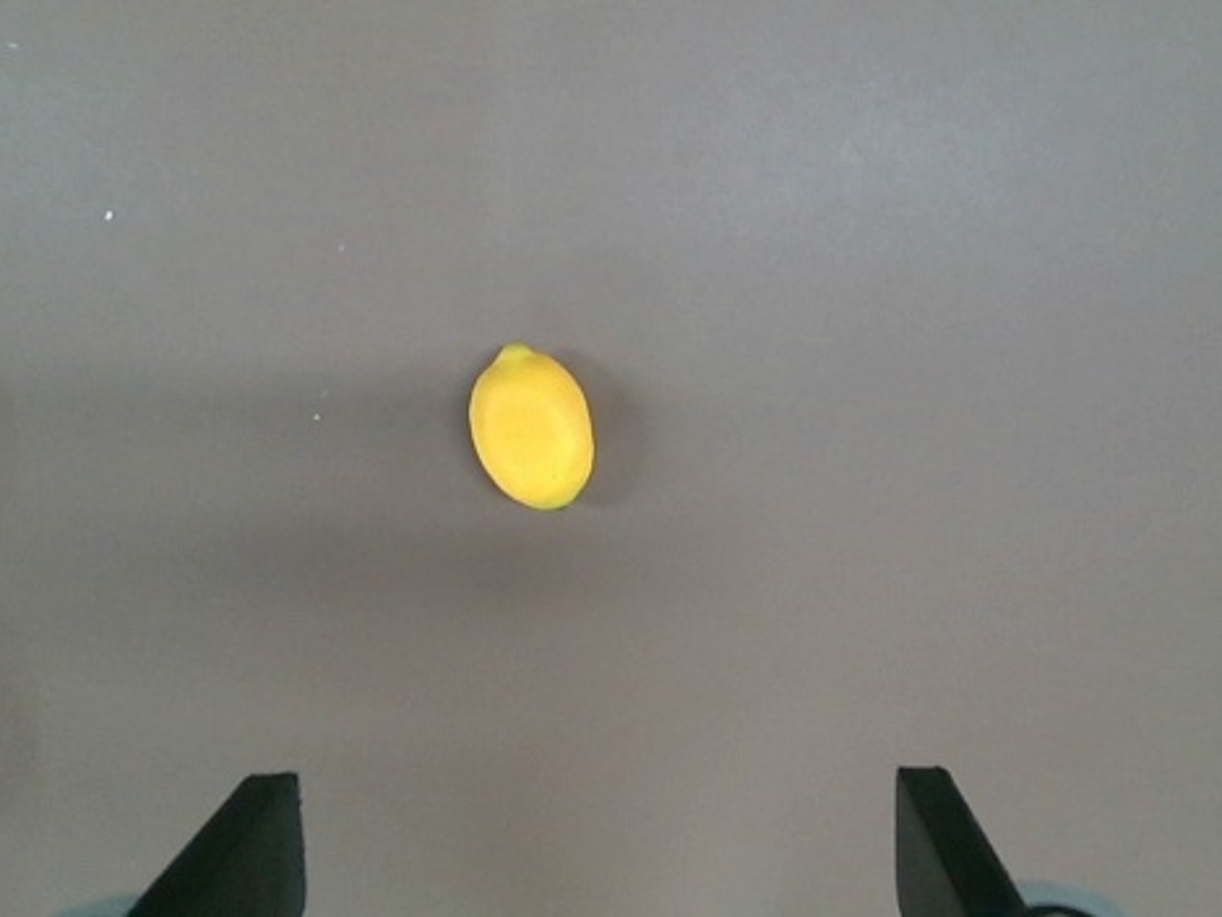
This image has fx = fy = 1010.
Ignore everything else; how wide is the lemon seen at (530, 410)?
6.3cm
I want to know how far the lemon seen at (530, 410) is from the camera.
52.3cm
